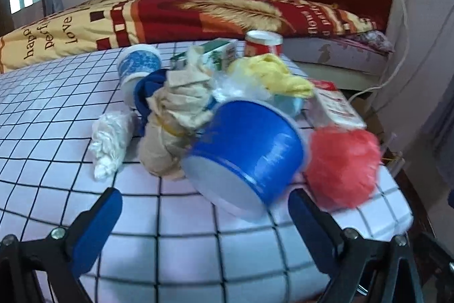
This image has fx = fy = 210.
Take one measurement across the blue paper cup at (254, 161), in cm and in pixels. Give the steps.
Physical size ≈ 6.5 cm
Opposite edges: (205, 129), (288, 184)
Size in the image = √((288 - 205)² + (184 - 129)²) = 100 px
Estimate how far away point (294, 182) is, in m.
0.175
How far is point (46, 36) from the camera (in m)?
0.451
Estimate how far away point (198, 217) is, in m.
0.152
